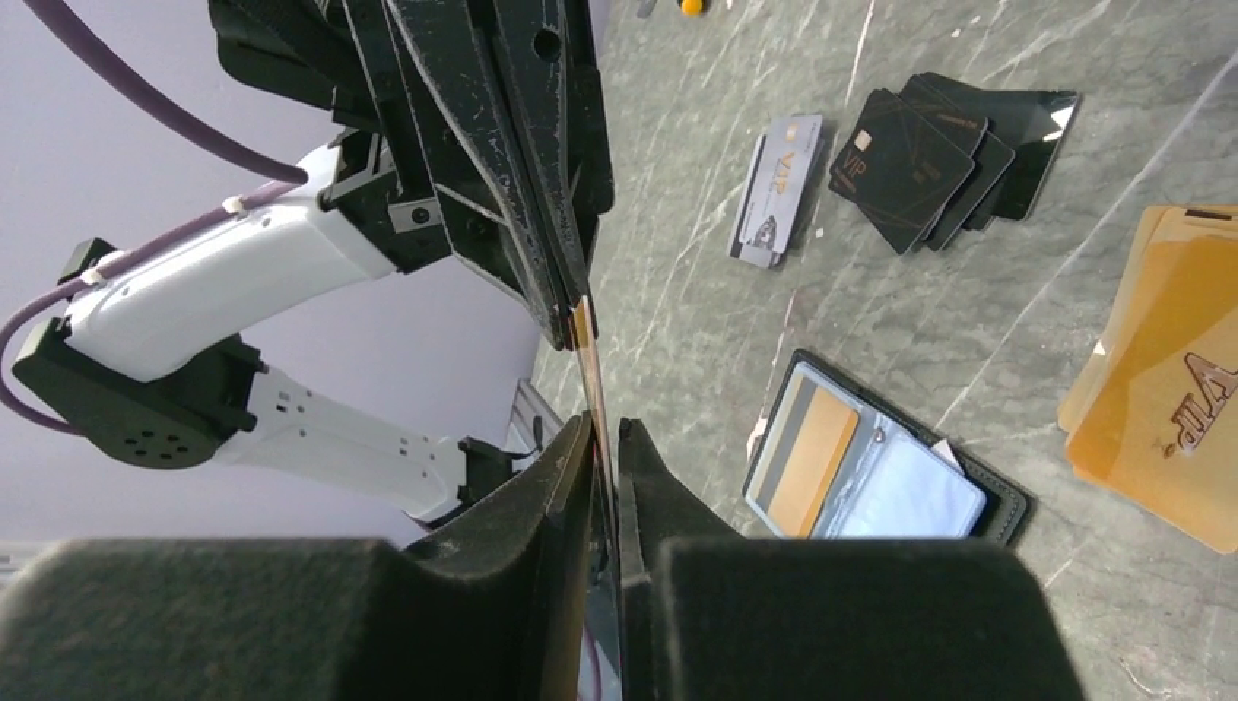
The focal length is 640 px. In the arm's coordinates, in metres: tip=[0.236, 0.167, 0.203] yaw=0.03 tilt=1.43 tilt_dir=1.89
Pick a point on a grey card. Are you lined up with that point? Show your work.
Grey card: pixel (778, 190)
Going straight down, the gripper lands at: (1094, 487)
Error right in the picture: about -0.133 m
Error up in the picture: about 0.209 m
Picture right, in the arm's axes = (cos(yaw), sin(yaw)) = (cos(0.03), sin(0.03)) = (1.000, 0.030)
Picture up, in the arm's axes = (-sin(yaw), cos(yaw)) = (-0.030, 1.000)
Move = error right * picture right + error up * picture up = -0.133 * (1.000, 0.030) + 0.209 * (-0.030, 1.000) = (-0.139, 0.205) m
Goal = tip + move = (0.236, 0.167) + (-0.139, 0.205) = (0.097, 0.372) m
Length of the move = sqrt((-0.139)^2 + 0.205^2) = 0.248 m
Lined up (within 0.02 m)? 0.248 >= 0.02, so no
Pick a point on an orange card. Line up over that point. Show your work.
Orange card: pixel (813, 453)
Going straight down, the gripper lands at: (1094, 487)
Error right in the picture: about -0.131 m
Error up in the picture: about 0.037 m
Picture right, in the arm's axes = (cos(yaw), sin(yaw)) = (cos(0.03), sin(0.03)) = (1.000, 0.030)
Picture up, in the arm's axes = (-sin(yaw), cos(yaw)) = (-0.030, 1.000)
Move = error right * picture right + error up * picture up = -0.131 * (1.000, 0.030) + 0.037 * (-0.030, 1.000) = (-0.132, 0.033) m
Goal = tip + move = (0.236, 0.167) + (-0.132, 0.033) = (0.104, 0.200) m
Length of the move = sqrt((-0.132)^2 + 0.033^2) = 0.136 m
Already lined up (within 0.02 m)? 0.136 >= 0.02, so no
